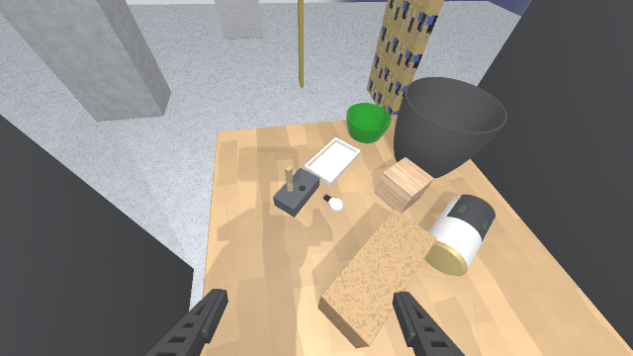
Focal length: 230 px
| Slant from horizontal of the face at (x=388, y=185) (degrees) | 89 |
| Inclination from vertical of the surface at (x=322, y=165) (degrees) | 89 |
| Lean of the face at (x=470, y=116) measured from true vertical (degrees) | 6 |
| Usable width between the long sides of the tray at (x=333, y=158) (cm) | 6 |
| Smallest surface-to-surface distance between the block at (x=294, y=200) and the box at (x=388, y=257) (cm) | 12 |
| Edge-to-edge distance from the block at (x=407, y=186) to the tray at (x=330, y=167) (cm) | 7 |
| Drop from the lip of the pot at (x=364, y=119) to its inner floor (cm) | 4 |
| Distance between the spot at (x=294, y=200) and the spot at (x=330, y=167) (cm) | 12 |
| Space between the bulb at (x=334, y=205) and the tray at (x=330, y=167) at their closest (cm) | 3 |
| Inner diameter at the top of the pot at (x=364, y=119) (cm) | 10 |
